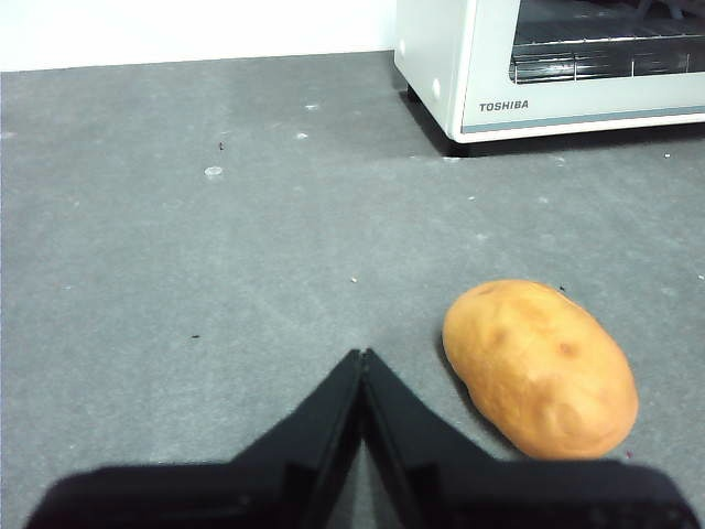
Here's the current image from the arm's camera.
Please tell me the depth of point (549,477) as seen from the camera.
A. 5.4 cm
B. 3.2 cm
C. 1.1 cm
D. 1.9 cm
A. 5.4 cm
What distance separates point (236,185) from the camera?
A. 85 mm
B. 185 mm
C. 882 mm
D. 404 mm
D. 404 mm
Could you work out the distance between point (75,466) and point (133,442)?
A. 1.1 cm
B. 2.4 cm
B. 2.4 cm
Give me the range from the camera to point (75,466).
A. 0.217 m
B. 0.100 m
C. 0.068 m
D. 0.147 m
A. 0.217 m
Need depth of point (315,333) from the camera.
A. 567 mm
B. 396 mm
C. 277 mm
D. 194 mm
C. 277 mm
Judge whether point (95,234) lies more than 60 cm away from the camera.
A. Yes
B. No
B. No
